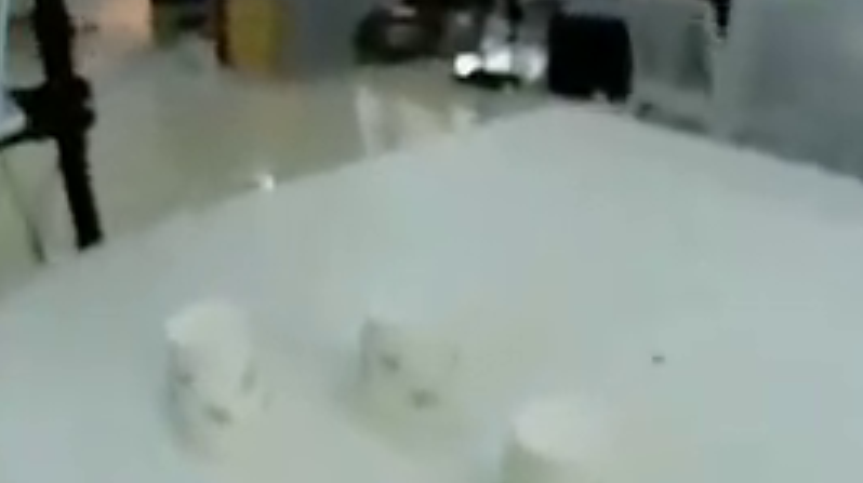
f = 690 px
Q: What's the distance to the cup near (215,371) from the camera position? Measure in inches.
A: 14.2
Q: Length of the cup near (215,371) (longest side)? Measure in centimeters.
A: 8.2
